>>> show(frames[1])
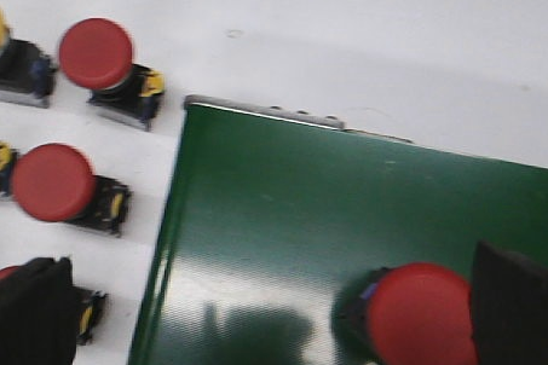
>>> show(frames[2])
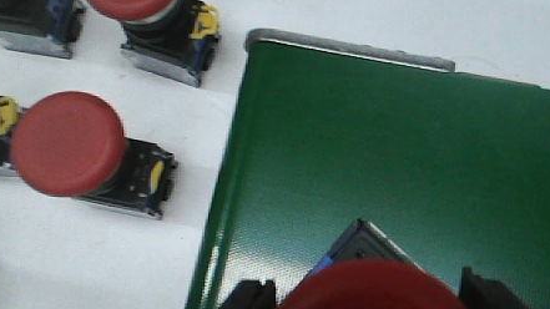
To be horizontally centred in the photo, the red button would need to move right.
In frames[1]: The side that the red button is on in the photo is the left.
